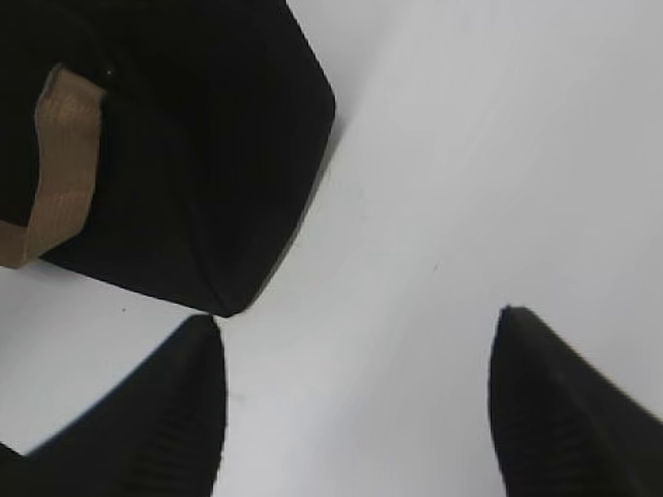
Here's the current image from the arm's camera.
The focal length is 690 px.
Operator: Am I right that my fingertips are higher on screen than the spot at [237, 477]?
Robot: yes
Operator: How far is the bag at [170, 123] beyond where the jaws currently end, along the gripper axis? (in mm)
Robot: 172 millimetres
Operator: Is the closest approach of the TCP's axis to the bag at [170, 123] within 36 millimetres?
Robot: no
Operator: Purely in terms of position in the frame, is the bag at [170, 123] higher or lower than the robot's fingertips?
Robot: higher
